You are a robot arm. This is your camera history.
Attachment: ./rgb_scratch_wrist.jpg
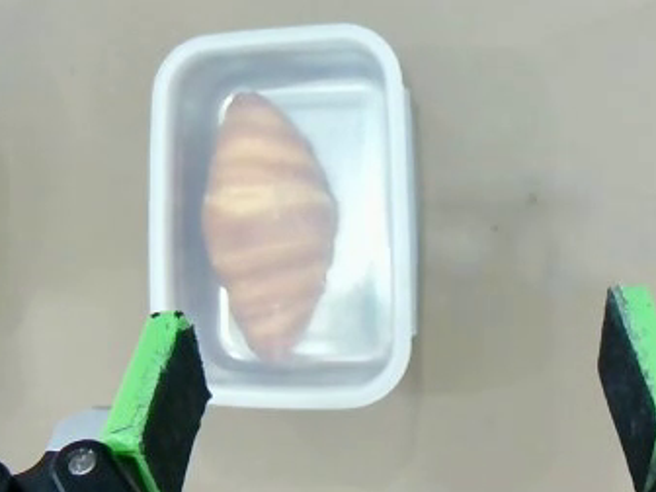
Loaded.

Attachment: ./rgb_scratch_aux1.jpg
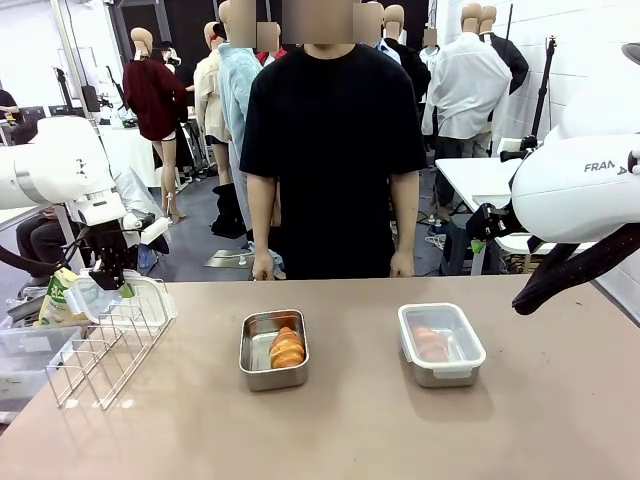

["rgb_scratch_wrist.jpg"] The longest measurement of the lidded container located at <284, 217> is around 19.4 centimeters.
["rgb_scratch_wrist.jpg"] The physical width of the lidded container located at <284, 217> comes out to 13.7 centimeters.
